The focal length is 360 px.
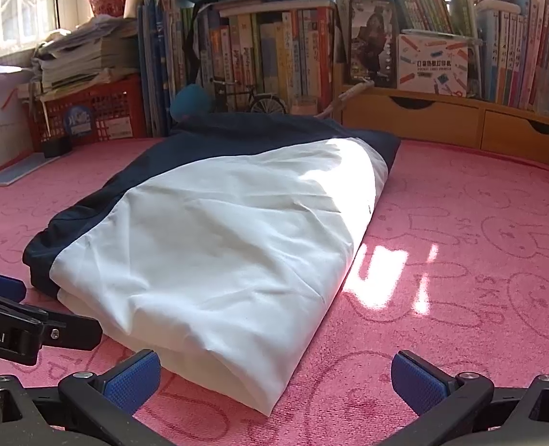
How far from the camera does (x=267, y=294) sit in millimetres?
199

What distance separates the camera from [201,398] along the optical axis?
181mm

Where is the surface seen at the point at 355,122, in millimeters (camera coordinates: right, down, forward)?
(135, -171, 596)

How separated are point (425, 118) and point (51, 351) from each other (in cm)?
59.6

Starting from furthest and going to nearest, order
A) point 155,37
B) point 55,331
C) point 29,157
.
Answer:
point 29,157, point 155,37, point 55,331

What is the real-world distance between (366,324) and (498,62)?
1.781ft

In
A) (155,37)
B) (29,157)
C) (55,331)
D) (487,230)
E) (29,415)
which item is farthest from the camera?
(29,157)

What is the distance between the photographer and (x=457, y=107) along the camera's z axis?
0.534m

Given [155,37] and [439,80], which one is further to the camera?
[155,37]

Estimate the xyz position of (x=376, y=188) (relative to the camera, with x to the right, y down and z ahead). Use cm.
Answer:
(9.7, -3.4, 34.2)

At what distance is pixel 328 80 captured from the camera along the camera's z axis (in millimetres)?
590

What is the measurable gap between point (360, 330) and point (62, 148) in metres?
0.741

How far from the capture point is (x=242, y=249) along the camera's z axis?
22.5 centimetres

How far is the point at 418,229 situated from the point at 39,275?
33.1cm

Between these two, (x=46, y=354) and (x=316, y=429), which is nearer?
(x=316, y=429)

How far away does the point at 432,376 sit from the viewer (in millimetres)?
94

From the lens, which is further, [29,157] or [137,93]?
[29,157]

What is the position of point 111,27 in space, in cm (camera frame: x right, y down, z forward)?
(-31.2, -39.2, 59.2)

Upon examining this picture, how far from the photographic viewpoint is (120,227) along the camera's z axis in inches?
10.09

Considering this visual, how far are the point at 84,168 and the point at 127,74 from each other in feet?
0.668

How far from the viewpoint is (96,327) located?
0.557ft

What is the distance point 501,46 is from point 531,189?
0.261 meters

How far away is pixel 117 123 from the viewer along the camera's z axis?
2.290 ft
